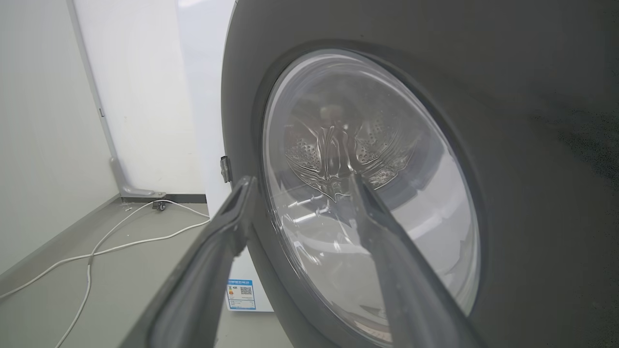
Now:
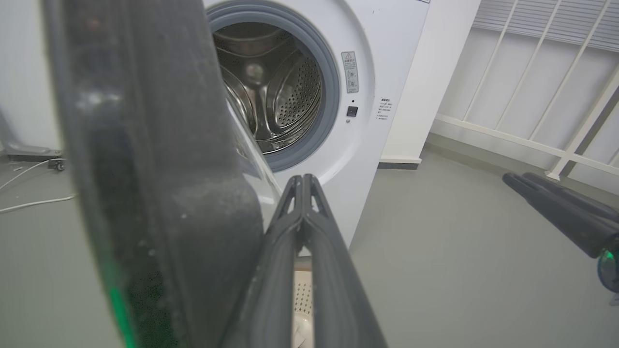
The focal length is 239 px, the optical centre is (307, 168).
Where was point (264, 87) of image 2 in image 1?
[344, 126]
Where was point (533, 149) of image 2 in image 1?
out of view
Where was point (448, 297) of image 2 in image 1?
out of view
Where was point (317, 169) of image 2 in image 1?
[419, 212]
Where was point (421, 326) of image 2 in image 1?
out of view
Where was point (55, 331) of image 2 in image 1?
out of view
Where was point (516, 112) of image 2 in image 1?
out of view
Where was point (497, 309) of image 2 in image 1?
out of view
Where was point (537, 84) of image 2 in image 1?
out of view
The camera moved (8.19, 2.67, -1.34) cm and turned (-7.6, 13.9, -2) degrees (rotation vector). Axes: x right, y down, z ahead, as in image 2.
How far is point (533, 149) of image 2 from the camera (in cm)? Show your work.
Same point in image 1: out of view, so can't triangulate
Estimated depth ≈ 152.0 cm
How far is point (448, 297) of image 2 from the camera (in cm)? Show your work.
Same point in image 1: out of view, so can't triangulate
Estimated depth ≈ 69.8 cm
